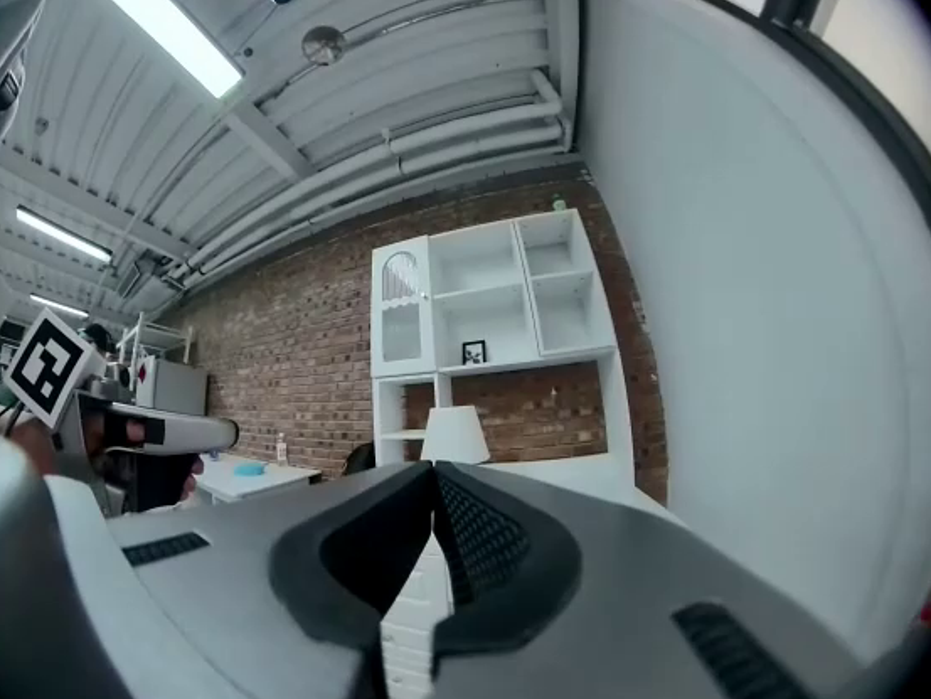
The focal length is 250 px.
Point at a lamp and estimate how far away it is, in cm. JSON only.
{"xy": [453, 433], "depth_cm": 72.0}
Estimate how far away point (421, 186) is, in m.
1.62
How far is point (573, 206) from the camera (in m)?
1.31
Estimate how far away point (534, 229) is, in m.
1.10
